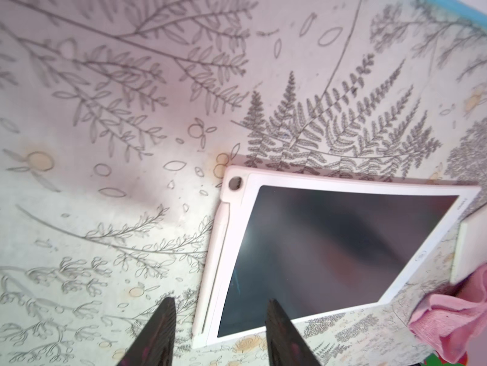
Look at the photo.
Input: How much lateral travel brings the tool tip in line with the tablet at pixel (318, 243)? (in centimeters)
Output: 7.3 centimeters to the right to line up with the tablet at pixel (318, 243).
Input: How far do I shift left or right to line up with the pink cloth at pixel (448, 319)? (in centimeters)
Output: Roughly 33.1 centimeters to the right.
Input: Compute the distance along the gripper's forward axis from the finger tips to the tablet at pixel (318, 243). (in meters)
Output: 0.063 meters more.
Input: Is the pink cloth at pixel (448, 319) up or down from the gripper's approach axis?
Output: For pointing at the pink cloth at pixel (448, 319), the required vertical shift in the gripper frame is down.
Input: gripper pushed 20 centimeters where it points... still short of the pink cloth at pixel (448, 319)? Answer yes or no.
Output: No.
